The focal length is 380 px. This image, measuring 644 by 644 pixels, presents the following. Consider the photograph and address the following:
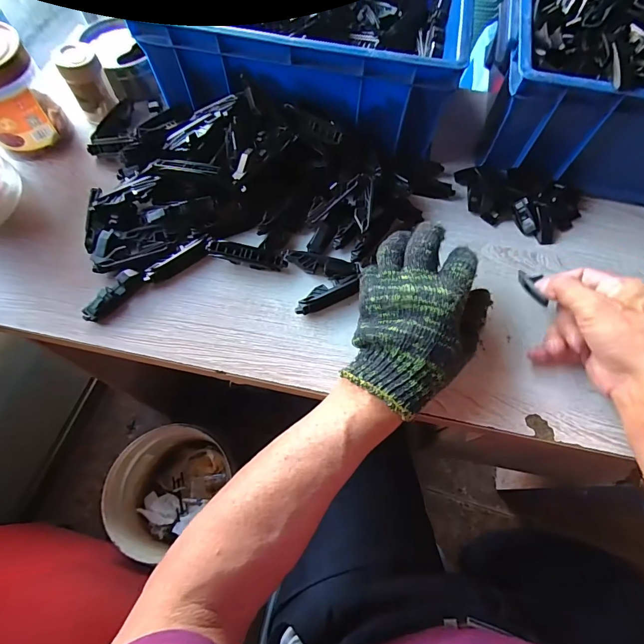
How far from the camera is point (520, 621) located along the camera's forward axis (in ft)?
1.265

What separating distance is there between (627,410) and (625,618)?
520 millimetres

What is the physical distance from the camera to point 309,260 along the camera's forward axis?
15.75 inches

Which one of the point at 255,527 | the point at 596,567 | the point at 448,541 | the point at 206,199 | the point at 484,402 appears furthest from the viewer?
the point at 448,541

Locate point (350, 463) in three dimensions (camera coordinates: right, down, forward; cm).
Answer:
(2.3, 11.2, 30.6)

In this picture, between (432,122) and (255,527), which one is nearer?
(255,527)

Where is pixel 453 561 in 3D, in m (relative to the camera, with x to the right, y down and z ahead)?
(0.335, 0.609, 0.980)

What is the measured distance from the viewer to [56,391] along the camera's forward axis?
1.255 metres

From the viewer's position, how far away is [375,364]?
0.323 meters

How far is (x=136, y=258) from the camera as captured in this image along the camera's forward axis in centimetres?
39.5

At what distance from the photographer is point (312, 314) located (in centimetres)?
39.3

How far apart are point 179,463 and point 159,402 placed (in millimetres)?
174

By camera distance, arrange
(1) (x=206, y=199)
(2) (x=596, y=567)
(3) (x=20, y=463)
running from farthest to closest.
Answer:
(3) (x=20, y=463), (2) (x=596, y=567), (1) (x=206, y=199)

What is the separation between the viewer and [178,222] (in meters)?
0.410

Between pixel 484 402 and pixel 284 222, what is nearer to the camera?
pixel 484 402

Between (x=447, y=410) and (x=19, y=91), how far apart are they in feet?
1.772

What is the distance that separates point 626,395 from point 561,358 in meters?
0.064

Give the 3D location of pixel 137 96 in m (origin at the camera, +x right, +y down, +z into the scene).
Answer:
(-0.244, -0.297, 0.507)

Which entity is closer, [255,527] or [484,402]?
[255,527]

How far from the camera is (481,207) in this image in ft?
1.460

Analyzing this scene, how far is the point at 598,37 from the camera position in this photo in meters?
0.366

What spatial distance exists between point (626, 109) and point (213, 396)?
107.2 cm

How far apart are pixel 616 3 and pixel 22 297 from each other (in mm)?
649
